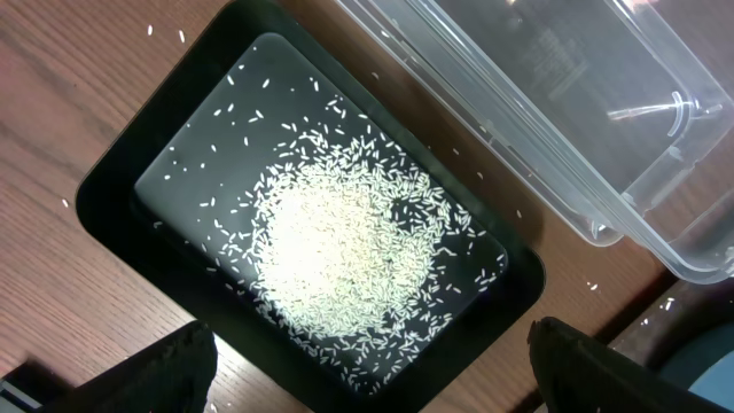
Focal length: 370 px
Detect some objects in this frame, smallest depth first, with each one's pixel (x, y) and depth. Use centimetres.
black rectangular tray: [107, 205], 25.4 cm
clear plastic container: [601, 108], 26.5 cm

